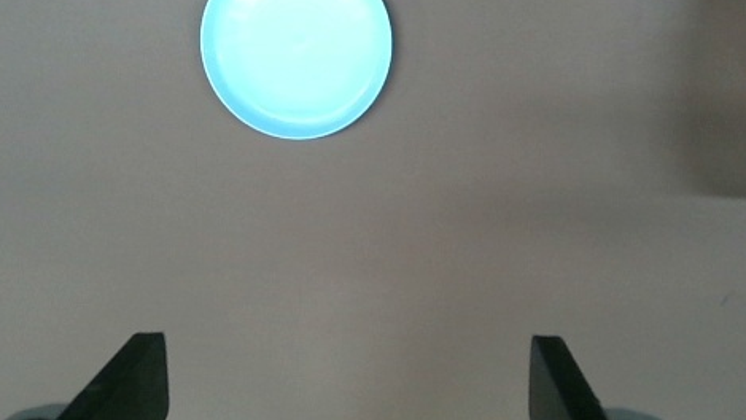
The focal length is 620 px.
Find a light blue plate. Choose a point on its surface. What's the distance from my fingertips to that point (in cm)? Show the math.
Where the fingertips would meet: at (348, 370), depth ≈ 16.4 cm
Light blue plate: at (295, 23), depth ≈ 59.8 cm
Forward = object depth − fingertip depth = 59.8 − 16.4 = 43.4 cm
Right of the fingertips ≈ -7.9 cm
Down from the fingertips ≈ -17.3 cm
Straight-line distance = √(forward² + right² + down²) = √(43.4² + (-7.9)² + (-17.3)²) = 47.4 cm
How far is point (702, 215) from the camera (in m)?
0.62
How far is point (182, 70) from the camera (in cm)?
62.0
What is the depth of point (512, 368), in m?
0.66
